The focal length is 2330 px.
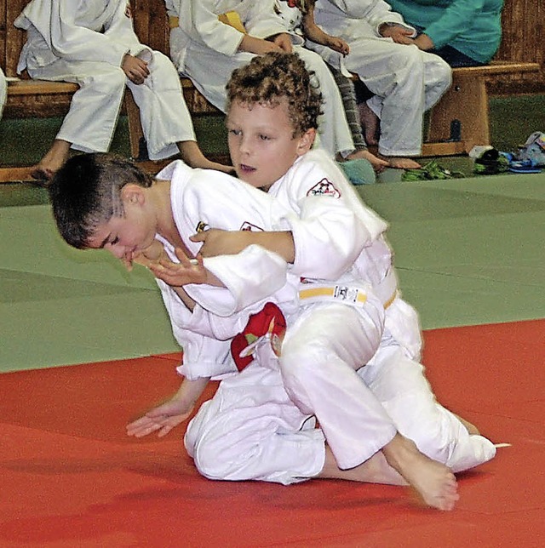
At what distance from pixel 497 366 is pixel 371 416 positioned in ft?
6.03

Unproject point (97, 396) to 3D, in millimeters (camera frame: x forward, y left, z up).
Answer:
(5695, 428, -299)

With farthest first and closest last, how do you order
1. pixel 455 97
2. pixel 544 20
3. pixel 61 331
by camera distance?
pixel 544 20, pixel 455 97, pixel 61 331

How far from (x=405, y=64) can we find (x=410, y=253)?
5.20m

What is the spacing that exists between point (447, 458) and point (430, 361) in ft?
5.67

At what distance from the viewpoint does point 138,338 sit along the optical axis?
688cm

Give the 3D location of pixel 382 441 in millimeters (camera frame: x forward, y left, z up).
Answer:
(4285, -203, -308)

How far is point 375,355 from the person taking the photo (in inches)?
191

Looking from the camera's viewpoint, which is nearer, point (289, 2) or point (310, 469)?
point (310, 469)

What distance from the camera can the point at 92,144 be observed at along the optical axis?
12273 millimetres

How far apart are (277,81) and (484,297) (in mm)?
3025

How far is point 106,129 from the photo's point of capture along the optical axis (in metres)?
12.4

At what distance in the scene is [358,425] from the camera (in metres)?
4.28

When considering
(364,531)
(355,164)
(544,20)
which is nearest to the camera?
(364,531)

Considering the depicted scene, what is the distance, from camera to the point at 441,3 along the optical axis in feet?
50.4

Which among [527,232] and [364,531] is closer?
[364,531]

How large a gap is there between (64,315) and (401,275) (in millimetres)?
1484

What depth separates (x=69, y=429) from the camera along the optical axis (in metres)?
5.19

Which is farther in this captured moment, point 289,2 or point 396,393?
point 289,2

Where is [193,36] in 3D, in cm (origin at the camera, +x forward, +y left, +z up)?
(1312, 44, 134)

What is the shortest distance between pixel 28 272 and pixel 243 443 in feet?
13.6

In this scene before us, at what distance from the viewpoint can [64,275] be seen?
862 centimetres

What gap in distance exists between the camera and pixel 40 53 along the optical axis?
41.7 ft
